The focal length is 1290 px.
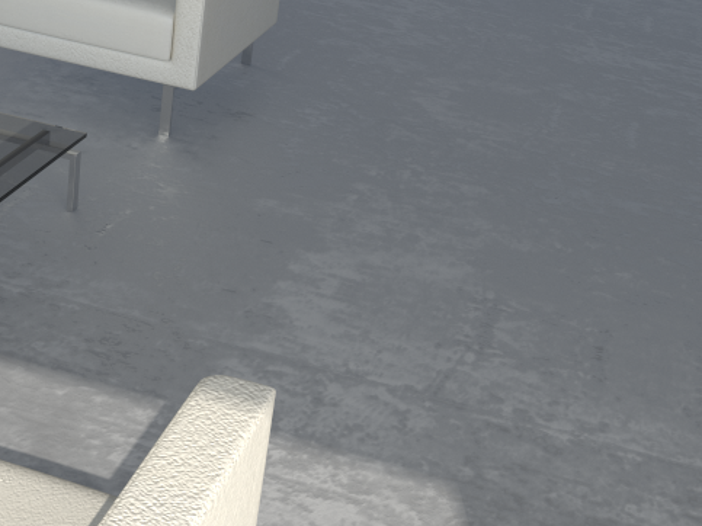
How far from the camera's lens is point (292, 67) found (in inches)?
173

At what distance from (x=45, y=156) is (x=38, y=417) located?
0.81 meters

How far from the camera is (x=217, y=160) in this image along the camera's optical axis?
3.58m

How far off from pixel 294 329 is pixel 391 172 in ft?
3.27

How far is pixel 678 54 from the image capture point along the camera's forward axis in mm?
5250

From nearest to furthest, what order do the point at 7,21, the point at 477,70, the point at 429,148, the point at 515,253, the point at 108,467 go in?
the point at 108,467 → the point at 515,253 → the point at 7,21 → the point at 429,148 → the point at 477,70

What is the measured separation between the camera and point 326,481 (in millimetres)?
2350

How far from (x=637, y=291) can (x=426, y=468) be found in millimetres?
1037

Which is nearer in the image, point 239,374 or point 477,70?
point 239,374

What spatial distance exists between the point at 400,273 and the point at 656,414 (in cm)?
71

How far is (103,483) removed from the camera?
2.25m

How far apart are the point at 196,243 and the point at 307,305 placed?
1.20 feet

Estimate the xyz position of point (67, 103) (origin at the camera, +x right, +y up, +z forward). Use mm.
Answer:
(-846, 474, 3796)

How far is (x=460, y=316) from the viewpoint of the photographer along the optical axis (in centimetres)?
299

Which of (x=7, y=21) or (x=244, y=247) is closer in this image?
(x=244, y=247)

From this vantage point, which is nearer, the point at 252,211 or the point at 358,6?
the point at 252,211

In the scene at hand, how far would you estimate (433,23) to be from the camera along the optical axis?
5.14 metres

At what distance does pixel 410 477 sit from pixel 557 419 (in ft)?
1.34

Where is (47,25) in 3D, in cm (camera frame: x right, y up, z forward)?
(-86, 67, 360)

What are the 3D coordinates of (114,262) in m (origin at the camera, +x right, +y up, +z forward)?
(-0.55, 0.00, 2.96)

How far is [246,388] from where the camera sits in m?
1.50

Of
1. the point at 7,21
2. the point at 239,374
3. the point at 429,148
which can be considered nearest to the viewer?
the point at 239,374

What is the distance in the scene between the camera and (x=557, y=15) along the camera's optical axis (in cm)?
554
